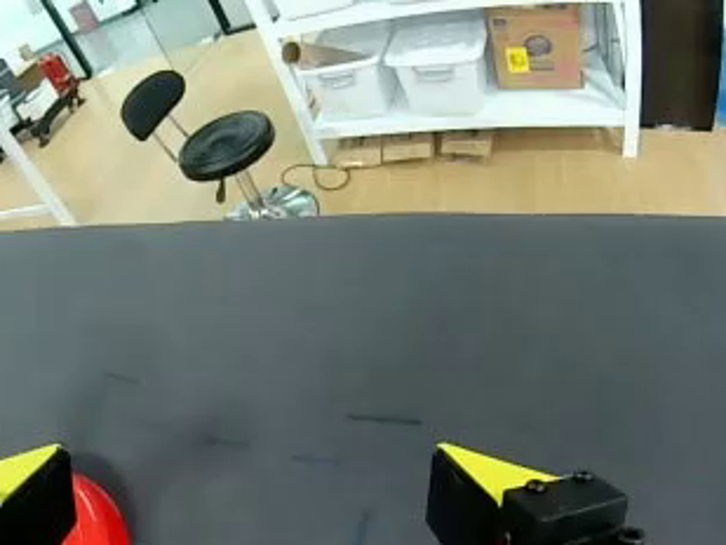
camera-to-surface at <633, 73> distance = 3.9 feet
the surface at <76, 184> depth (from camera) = 7.7 feet
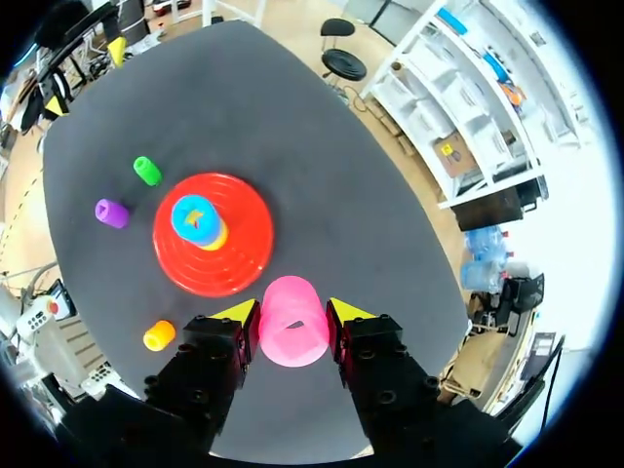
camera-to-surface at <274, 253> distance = 1.0 feet
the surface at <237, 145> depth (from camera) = 1.0 feet
